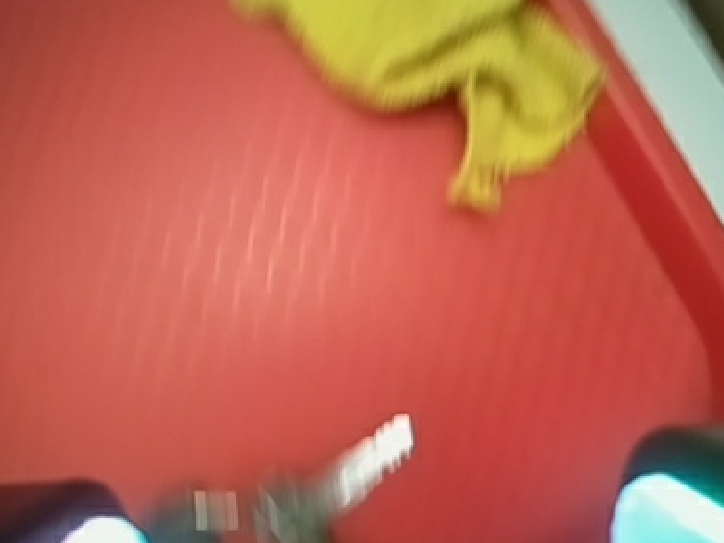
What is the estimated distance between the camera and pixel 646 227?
0.204 metres

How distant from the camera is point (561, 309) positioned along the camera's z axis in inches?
7.99

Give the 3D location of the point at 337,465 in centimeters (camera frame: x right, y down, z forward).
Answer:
(-0.8, 6.0, 19.6)

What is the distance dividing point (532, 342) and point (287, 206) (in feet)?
0.295

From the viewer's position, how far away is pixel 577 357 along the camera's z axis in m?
0.202

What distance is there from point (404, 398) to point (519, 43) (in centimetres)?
11.5

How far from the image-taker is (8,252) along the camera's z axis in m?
0.198

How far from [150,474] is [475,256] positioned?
0.402 ft

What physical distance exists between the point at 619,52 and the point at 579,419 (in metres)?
0.118

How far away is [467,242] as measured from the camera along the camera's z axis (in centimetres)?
20.4

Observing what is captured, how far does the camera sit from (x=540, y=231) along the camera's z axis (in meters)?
0.205

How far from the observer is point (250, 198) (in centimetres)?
20.3

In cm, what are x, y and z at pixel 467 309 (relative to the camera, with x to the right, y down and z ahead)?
(3.4, 1.2, 20.2)

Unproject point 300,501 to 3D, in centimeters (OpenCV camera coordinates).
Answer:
(-1.9, 7.1, 19.4)

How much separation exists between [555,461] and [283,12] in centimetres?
16.9

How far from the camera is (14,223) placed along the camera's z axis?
19.9cm

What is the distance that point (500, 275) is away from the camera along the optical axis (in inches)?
8.00

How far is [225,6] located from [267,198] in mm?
65
